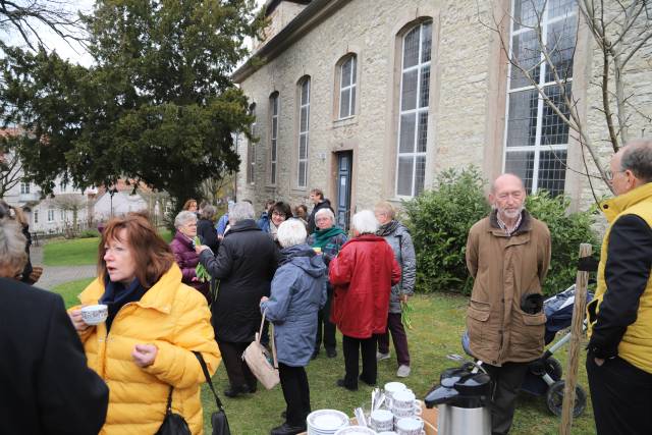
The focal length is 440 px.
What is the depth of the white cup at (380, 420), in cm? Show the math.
Edges: (369, 420), (394, 420)
True size: about 12.0 cm
Size in the image = 394 - 369 = 25 px
Distance = focal length * true size / size in the image = 440 * 12.0 / 25 = 211.2 cm
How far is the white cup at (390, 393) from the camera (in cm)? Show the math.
Edges: (390, 381), (390, 407)
True size: about 13.8 cm
Size in the image = 407 - 381 = 26 px
Distance = focal length * true size / size in the image = 440 * 13.8 / 26 = 233.5 cm
